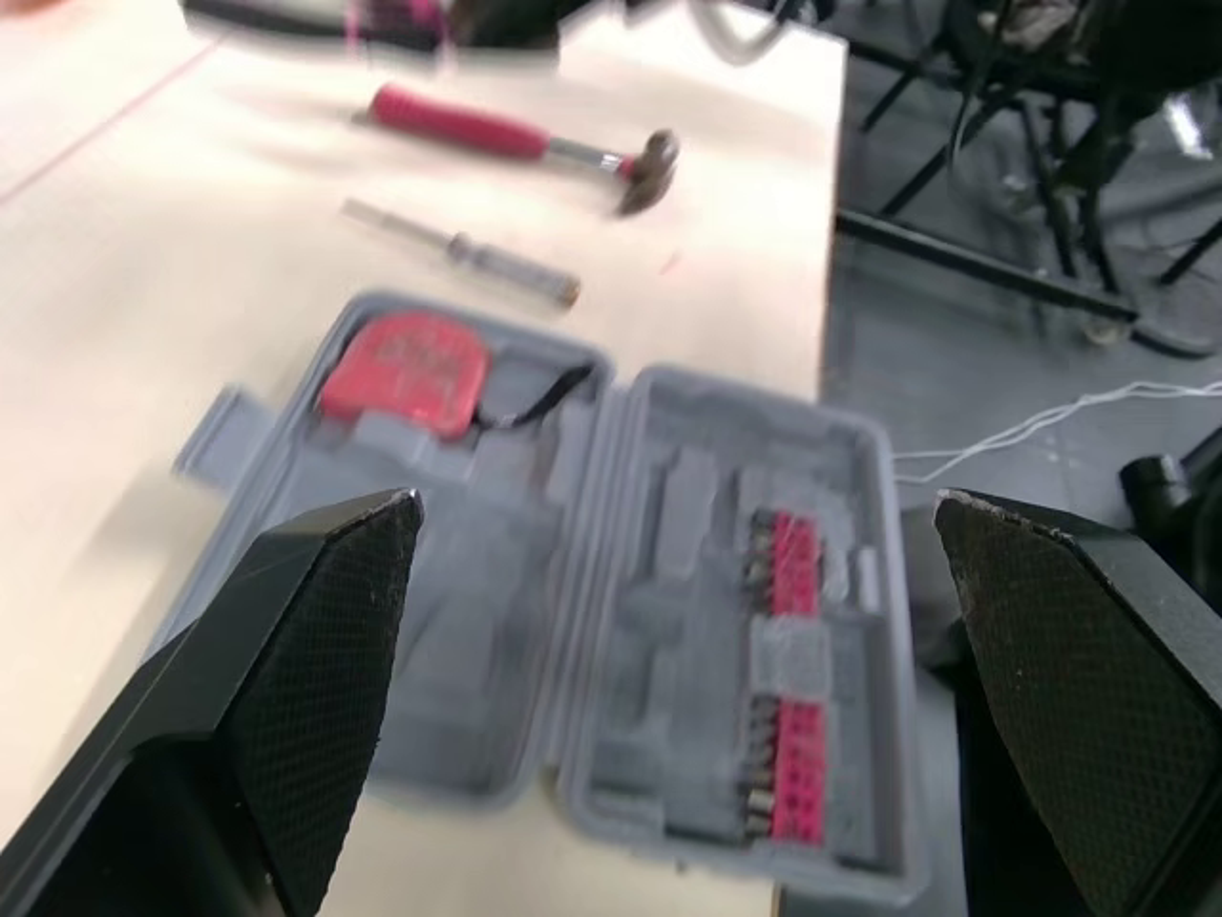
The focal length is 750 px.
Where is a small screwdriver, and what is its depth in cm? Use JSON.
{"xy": [485, 258], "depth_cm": 37.6}
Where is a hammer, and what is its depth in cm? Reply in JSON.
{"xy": [646, 172], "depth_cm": 43.6}
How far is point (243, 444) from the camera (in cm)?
26.6
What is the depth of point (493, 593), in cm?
26.7
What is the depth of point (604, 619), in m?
0.258
